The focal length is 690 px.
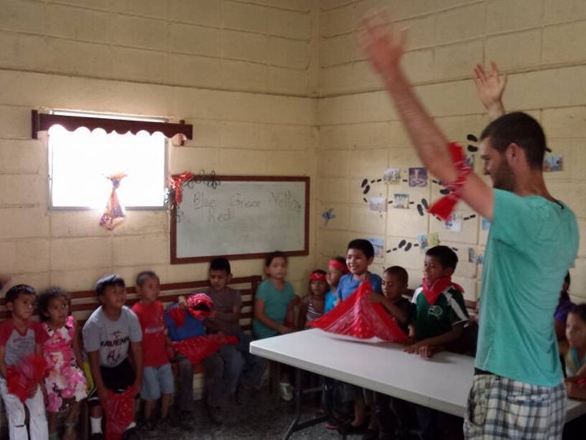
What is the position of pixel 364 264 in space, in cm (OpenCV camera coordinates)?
(52, 32, 504)

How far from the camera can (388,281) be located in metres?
4.58

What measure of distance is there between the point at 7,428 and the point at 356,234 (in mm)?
2967

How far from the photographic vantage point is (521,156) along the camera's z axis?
6.19 ft

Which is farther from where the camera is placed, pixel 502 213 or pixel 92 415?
pixel 92 415

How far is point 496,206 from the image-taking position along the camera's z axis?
1.70m

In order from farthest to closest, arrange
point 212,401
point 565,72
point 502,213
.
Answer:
point 212,401, point 565,72, point 502,213

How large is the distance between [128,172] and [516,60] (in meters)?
2.82

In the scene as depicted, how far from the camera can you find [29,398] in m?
4.27

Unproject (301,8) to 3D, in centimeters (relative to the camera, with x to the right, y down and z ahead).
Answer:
(7, -182, 596)

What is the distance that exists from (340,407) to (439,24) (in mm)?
2866

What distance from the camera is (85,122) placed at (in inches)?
187

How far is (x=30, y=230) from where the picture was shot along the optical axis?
15.5 feet

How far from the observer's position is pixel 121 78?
16.5 ft

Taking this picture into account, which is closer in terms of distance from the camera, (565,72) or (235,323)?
(565,72)

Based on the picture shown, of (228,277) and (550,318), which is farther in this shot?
(228,277)

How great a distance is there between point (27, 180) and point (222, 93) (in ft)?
5.48

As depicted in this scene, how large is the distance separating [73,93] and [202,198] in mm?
1262

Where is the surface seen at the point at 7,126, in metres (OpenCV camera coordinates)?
(-1.91, -0.63, 4.61)

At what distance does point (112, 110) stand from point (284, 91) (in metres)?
1.55

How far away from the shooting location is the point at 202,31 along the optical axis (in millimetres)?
5420

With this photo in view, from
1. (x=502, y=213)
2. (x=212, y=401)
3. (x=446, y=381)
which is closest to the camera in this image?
(x=502, y=213)

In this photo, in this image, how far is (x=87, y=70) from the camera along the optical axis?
16.0 feet
